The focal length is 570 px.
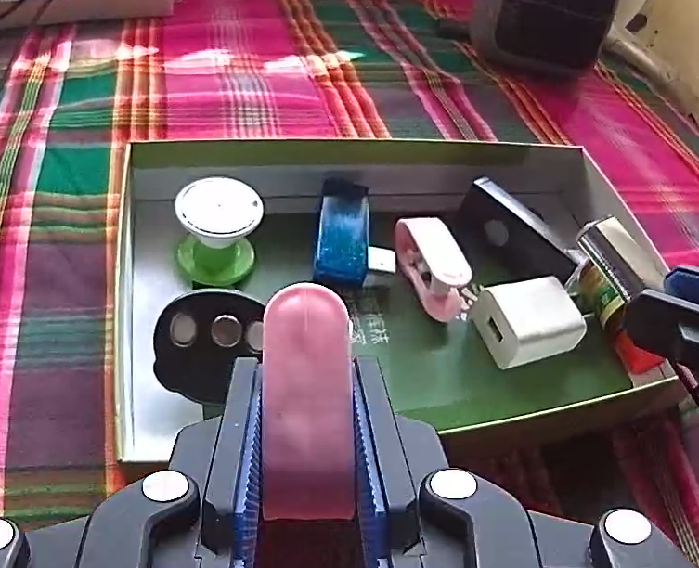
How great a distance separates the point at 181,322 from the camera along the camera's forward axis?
0.636ft

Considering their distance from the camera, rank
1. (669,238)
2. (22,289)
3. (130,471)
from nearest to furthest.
1. (130,471)
2. (22,289)
3. (669,238)

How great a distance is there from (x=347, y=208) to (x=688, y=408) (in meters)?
0.194

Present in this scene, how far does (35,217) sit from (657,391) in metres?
0.281

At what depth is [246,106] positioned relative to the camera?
32.0 cm

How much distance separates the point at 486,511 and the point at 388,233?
0.205 m

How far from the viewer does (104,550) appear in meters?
0.066

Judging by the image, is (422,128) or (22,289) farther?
(422,128)

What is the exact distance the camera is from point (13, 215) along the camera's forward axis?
0.763ft

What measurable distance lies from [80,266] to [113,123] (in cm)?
10.2

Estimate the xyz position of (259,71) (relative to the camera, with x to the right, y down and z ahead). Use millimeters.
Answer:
(-59, -140, 357)

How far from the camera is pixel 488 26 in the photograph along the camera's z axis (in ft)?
1.336

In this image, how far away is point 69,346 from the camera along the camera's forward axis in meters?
0.202

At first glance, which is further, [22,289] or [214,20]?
[214,20]

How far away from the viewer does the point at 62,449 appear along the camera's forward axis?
176 millimetres

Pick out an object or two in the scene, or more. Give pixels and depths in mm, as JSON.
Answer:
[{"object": "box", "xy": [359, 151], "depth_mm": 265}]

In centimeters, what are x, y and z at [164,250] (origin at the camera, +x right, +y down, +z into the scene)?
(-8.0, -1.4, 24.0)

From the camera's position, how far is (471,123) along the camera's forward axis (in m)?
0.363
